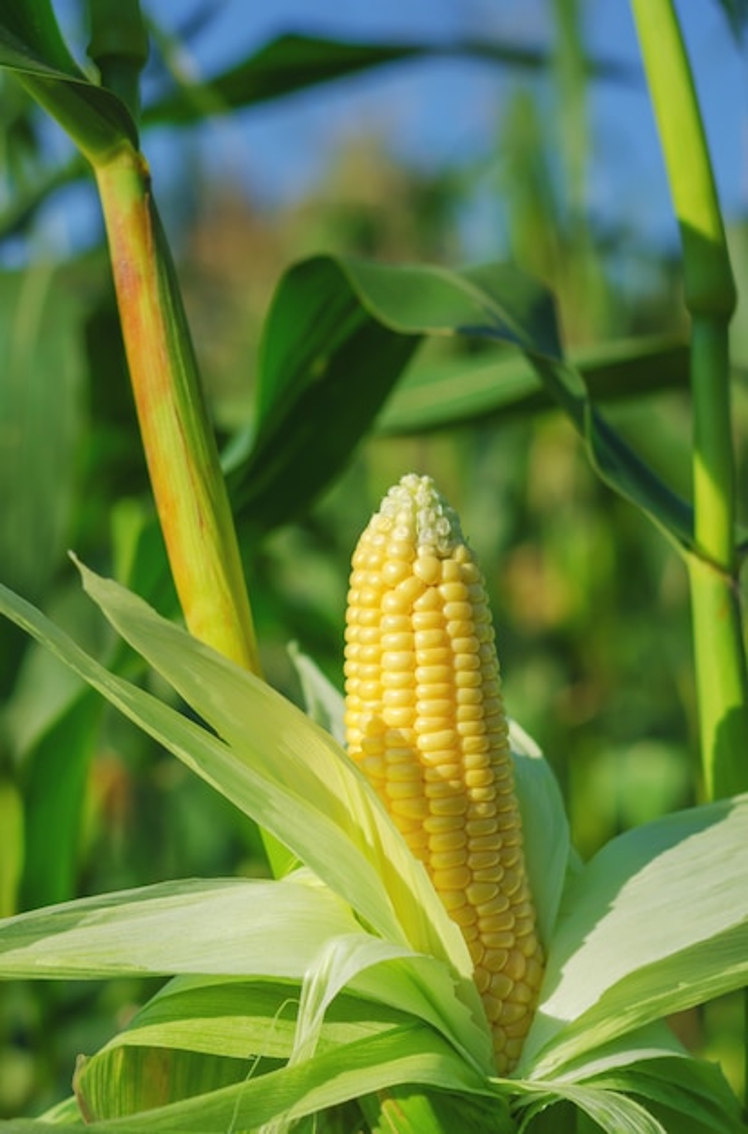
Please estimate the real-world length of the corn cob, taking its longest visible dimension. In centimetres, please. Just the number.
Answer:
17.6
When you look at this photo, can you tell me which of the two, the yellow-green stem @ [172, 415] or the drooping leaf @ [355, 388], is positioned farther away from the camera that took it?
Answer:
drooping leaf
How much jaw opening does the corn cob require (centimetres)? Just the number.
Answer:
4.5
